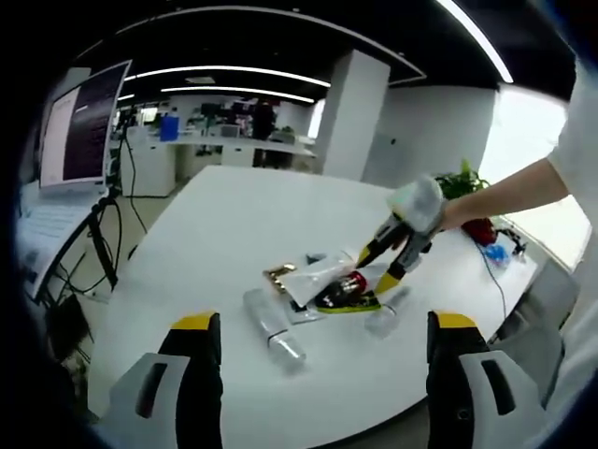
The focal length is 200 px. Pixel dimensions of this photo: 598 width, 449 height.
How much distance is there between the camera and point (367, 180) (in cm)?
375.6

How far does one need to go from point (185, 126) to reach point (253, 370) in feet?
21.46

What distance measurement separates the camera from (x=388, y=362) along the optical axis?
8.78 inches

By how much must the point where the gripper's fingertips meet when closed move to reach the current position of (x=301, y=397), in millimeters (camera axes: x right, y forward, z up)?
(-17, 40, -138)

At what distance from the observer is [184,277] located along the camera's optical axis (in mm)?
273

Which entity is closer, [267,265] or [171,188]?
[267,265]

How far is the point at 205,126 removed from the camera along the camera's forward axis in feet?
13.81

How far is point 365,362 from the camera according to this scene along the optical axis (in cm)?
22.2

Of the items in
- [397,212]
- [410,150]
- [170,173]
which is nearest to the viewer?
[397,212]

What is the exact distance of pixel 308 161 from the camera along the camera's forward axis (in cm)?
292.2

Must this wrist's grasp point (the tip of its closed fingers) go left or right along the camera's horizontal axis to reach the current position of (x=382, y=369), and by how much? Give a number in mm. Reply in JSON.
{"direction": "right", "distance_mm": 91}

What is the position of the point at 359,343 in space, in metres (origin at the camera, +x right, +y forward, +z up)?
(0.059, 0.249, -0.164)

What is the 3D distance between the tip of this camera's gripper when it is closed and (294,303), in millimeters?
183

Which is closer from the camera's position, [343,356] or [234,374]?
[234,374]

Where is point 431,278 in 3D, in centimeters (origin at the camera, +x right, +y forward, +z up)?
(29.1, 44.1, -12.3)

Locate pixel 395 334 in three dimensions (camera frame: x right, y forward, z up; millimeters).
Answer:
(125, 272, -169)

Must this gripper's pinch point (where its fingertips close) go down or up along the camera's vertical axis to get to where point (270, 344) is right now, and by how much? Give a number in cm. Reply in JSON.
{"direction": "down", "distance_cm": 8.6}

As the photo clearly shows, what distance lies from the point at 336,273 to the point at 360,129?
9.439ft

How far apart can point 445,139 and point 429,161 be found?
0.43 meters

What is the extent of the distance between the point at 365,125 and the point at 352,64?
1.01 meters

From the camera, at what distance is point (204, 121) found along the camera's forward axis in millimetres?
4116

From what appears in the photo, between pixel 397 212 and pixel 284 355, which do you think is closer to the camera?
pixel 284 355

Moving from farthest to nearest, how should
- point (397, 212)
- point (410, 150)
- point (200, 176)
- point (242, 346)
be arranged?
point (410, 150)
point (200, 176)
point (397, 212)
point (242, 346)

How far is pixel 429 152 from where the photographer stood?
8.004 feet

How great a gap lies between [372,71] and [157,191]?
3.44 m

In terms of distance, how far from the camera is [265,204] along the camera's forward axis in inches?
24.39

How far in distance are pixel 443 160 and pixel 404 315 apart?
8.983ft
